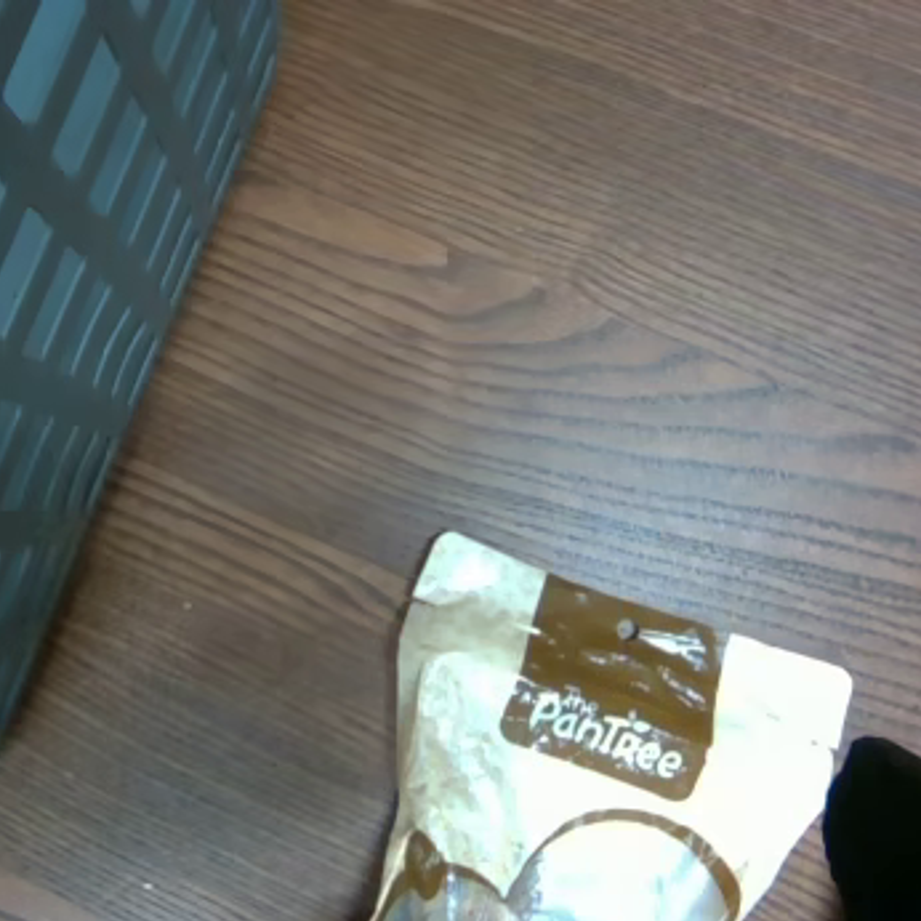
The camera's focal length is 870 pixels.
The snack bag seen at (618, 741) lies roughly 22.9 cm from the fingertips.
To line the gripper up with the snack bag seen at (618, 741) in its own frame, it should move 8.8 cm to the right and 14.0 cm down.
